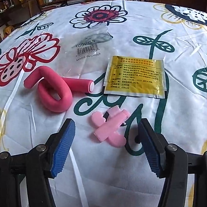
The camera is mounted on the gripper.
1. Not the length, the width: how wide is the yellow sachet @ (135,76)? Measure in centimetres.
~7.4 cm
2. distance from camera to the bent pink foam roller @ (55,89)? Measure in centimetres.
~14.3 cm
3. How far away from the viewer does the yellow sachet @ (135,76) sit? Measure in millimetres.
~158 mm
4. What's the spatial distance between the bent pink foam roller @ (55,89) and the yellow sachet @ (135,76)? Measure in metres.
~0.092 m
